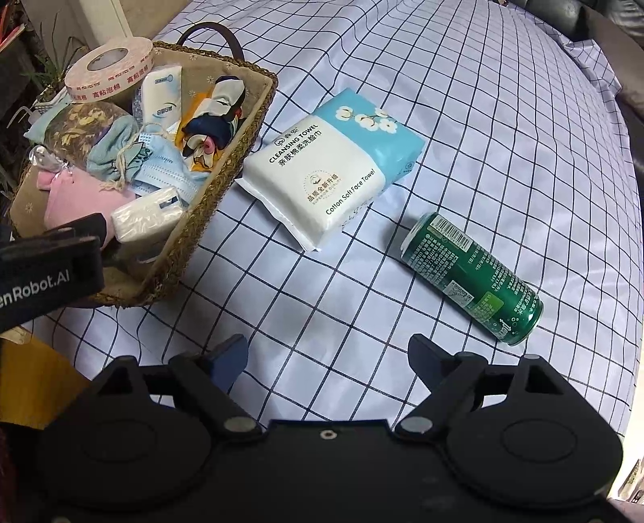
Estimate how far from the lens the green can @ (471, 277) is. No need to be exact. 23 centimetres
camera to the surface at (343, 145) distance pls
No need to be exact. 25 centimetres
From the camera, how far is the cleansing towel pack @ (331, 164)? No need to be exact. 24 centimetres
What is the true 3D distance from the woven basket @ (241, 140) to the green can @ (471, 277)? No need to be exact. 21 centimetres
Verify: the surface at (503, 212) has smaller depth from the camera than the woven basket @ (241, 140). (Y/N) N
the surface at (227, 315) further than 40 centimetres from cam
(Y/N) N
